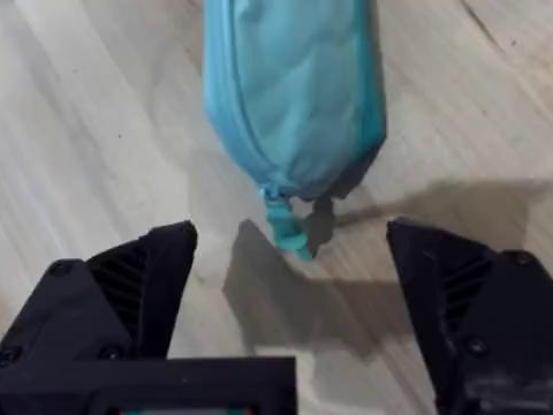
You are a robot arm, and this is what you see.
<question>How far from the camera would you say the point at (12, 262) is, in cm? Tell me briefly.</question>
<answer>The camera sees the point at (12, 262) at a depth of 33.8 centimeters.</answer>
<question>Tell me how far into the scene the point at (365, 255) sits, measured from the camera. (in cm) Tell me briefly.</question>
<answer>The range from the camera to the point at (365, 255) is 22.7 centimeters.</answer>
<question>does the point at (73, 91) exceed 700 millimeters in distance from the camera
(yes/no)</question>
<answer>no</answer>
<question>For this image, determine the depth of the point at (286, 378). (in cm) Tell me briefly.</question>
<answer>In this image, the depth of the point at (286, 378) is roughly 9.7 centimeters.</answer>
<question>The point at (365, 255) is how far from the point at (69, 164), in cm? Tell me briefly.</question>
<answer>distance from the point at (69, 164) to the point at (365, 255) is roughly 22.1 centimeters</answer>
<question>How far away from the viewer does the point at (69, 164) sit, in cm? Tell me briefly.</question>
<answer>In this image, the depth of the point at (69, 164) is roughly 30.9 centimeters.</answer>
